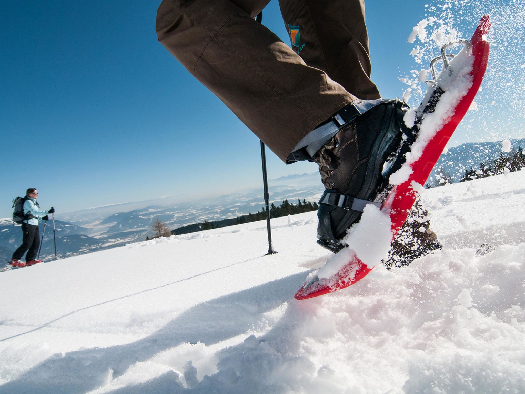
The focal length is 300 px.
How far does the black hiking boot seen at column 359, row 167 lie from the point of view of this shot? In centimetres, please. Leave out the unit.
51.7

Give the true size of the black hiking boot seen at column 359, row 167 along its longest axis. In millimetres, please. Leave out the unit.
274

